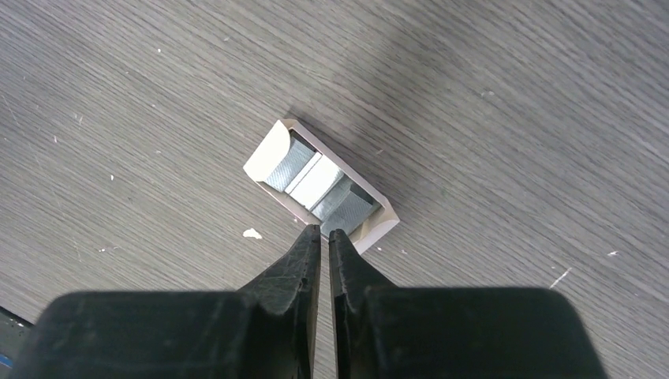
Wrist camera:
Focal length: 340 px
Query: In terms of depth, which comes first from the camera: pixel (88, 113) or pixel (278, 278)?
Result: pixel (278, 278)
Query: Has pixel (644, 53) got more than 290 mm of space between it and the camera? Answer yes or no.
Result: no
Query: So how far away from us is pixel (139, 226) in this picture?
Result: 196 mm
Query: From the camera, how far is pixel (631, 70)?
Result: 120 mm
